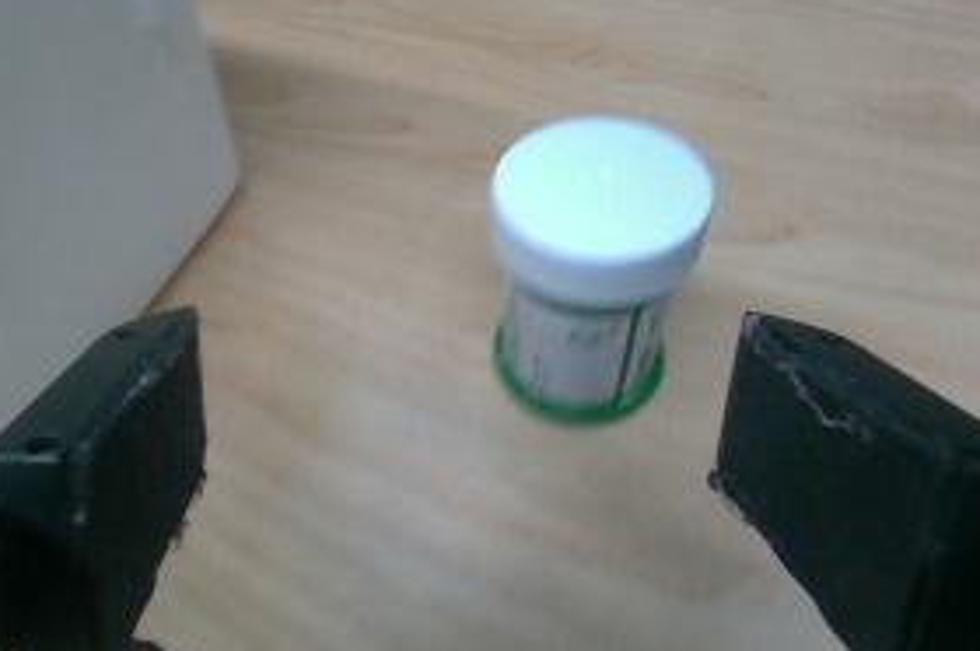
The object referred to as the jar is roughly six centimetres long.
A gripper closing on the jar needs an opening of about three centimetres.
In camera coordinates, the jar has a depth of thirteen centimetres.
